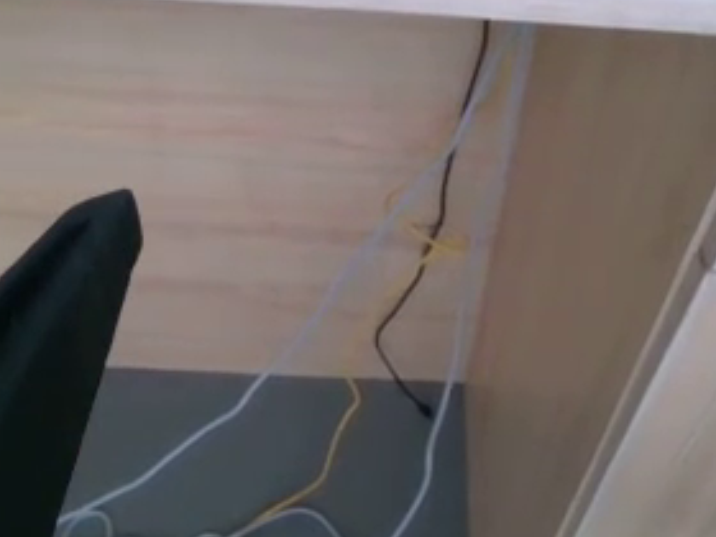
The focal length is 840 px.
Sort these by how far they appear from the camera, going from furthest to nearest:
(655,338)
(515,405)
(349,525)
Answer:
(349,525) → (515,405) → (655,338)

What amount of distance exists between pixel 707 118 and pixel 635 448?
231 millimetres

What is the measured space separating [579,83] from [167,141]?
1.723 ft

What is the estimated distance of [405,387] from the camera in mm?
1275

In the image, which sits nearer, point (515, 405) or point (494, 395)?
point (515, 405)

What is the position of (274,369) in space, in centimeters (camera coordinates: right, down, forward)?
(-12.9, 15.7, 130.6)

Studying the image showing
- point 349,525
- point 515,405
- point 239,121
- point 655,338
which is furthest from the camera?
point 349,525

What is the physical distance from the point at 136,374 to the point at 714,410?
3.174 ft

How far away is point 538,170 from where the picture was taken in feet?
2.60

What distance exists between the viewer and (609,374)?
21.66 inches

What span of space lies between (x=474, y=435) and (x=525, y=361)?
349 mm

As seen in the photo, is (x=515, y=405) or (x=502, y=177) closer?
(x=515, y=405)

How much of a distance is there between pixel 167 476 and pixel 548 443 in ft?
2.18

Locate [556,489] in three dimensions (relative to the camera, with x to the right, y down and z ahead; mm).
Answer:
(160, 180, 677)

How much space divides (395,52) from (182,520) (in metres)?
0.69

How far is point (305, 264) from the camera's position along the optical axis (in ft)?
3.71

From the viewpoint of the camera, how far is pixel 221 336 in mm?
1259

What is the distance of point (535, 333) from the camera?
77.8cm

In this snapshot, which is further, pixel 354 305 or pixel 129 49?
pixel 354 305

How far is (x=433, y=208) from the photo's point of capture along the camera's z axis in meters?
1.04

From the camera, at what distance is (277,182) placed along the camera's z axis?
1.03 m

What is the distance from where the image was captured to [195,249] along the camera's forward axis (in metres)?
1.13

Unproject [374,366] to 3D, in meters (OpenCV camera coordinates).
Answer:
(0.024, 0.151, 1.280)
